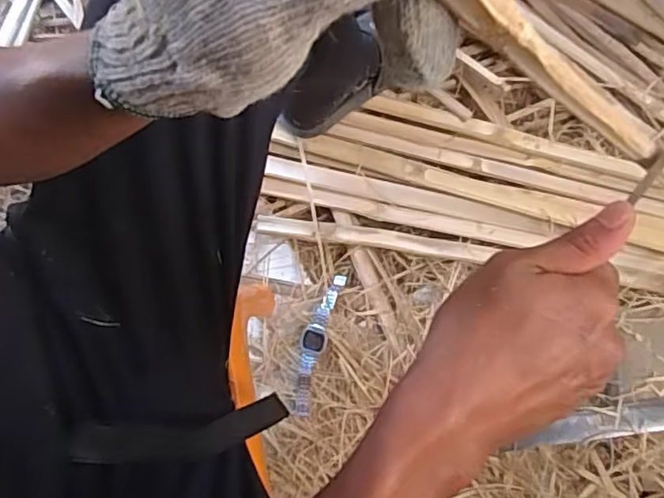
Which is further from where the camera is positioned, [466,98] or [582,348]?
[466,98]

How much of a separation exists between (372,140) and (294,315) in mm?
258

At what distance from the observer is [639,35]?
82.4 centimetres

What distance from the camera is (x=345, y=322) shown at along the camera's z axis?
30.00 inches

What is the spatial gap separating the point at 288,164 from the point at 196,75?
614mm

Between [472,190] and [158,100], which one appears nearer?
[158,100]

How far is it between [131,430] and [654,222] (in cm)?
67.2

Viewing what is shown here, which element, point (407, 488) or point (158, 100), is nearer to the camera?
point (158, 100)

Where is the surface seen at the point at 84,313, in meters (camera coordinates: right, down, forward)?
(-0.161, 0.042, 0.390)

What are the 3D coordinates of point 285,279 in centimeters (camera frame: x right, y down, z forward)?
(-6.2, 4.1, 79.8)

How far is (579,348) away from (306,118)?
1.862 ft

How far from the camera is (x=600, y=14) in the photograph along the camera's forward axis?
838 millimetres

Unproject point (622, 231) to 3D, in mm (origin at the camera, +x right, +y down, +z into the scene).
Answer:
(131, -8, 271)

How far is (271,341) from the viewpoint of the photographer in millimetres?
773

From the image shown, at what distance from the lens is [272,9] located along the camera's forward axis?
16.0cm

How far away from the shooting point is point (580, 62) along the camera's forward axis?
824 mm

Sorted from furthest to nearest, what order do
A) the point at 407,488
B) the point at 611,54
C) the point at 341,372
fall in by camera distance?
1. the point at 611,54
2. the point at 341,372
3. the point at 407,488

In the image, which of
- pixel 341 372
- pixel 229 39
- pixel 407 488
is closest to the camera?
pixel 229 39

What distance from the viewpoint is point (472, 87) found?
0.841 metres

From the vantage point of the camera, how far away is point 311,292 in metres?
0.790

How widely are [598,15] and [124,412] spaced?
808mm

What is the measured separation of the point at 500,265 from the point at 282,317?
535 mm

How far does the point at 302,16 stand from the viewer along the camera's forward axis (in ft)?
0.521
